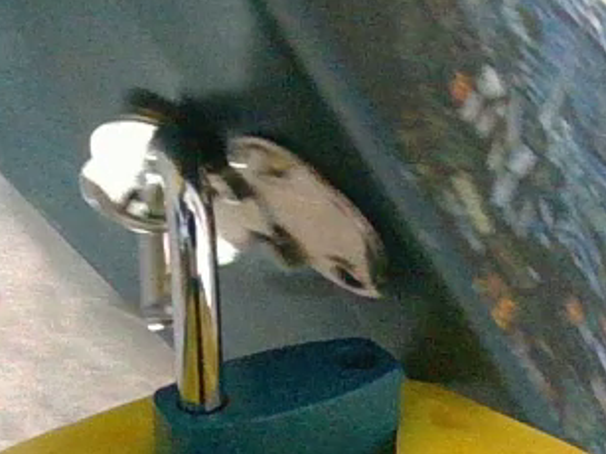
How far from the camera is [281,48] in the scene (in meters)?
0.060

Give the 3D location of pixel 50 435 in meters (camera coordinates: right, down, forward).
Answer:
(-0.026, 0.021, 0.082)

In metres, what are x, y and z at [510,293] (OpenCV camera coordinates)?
(0.022, 0.007, 0.084)

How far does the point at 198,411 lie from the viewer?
73 millimetres

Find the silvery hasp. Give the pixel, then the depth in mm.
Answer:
(297, 218), 76 mm

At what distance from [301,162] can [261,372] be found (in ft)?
0.077

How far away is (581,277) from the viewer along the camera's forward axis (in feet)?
0.310

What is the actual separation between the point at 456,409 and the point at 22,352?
9.9 cm

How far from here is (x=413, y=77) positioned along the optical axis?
6.8 centimetres

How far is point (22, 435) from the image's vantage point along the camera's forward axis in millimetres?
159

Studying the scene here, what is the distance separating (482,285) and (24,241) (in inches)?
3.97

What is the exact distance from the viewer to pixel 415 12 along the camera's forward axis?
0.068 m

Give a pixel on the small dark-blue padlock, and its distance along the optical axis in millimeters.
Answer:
[287, 435], 74 millimeters

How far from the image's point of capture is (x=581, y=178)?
92mm

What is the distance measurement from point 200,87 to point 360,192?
0.017m

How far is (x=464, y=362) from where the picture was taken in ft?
0.281
